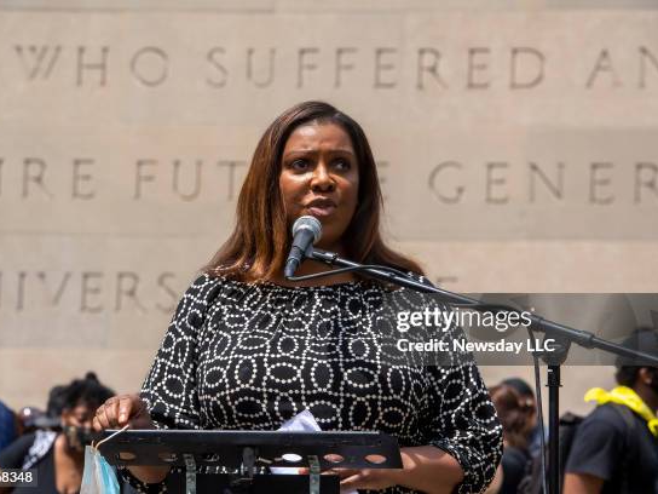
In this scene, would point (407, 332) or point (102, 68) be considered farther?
point (102, 68)

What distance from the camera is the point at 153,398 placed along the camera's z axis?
7349mm

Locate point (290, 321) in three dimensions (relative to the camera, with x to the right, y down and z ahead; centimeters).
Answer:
(-10, 20, 743)

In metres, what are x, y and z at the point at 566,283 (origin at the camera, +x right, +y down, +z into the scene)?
(1.72, 0.27, 20.31)

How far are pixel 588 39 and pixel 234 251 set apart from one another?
1303cm

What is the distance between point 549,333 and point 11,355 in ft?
45.3

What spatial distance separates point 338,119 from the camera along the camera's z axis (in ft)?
25.4

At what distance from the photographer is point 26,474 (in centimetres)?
726

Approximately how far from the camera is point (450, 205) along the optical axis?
20.7 metres

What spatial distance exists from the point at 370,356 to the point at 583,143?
1338 cm

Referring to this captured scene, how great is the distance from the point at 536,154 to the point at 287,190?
1304 cm

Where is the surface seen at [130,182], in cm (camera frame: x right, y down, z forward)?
(-148, -48, 2096)

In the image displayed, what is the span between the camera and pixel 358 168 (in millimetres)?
7795

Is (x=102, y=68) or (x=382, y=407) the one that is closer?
(x=382, y=407)

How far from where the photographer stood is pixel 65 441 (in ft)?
44.9

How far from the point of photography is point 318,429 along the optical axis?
22.9 feet

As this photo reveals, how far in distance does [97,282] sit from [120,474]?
532 inches

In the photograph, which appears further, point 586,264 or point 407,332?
point 586,264

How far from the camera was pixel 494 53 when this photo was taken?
2080 cm

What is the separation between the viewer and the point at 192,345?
24.5ft

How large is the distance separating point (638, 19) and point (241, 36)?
2.96 m
